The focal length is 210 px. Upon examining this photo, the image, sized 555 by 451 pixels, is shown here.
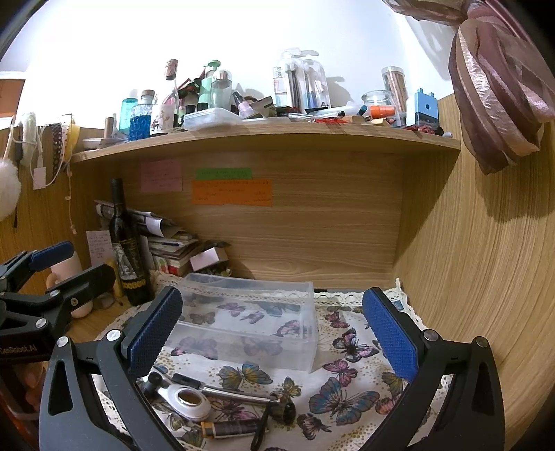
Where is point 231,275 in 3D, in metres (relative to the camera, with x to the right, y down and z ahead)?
(-0.108, 0.121, 0.559)

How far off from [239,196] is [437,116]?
459 millimetres

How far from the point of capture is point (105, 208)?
0.41 m

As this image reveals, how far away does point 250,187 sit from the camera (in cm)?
49.3

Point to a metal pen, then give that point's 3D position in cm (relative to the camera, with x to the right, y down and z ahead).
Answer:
[236,396], at (-4.8, 22.4, 22.3)

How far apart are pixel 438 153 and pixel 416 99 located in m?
0.10

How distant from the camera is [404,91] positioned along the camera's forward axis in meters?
0.32

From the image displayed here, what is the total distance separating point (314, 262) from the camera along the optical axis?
0.52 m

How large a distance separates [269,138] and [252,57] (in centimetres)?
33.3

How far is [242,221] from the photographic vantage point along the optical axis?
1.702 ft

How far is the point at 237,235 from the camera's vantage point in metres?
0.53

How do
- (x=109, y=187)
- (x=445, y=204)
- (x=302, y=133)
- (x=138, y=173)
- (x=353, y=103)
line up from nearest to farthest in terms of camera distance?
1. (x=302, y=133)
2. (x=445, y=204)
3. (x=353, y=103)
4. (x=109, y=187)
5. (x=138, y=173)

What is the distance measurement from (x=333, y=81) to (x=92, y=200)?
67.8cm

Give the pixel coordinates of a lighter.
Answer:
(231,428)

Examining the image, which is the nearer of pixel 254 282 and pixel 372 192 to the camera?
pixel 254 282

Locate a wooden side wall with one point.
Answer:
[486, 278]

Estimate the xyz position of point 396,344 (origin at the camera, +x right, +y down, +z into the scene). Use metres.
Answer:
(0.052, 0.048, 0.069)

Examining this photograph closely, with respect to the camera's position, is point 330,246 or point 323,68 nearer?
point 323,68

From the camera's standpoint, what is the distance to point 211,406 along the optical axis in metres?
0.20

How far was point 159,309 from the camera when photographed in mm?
83
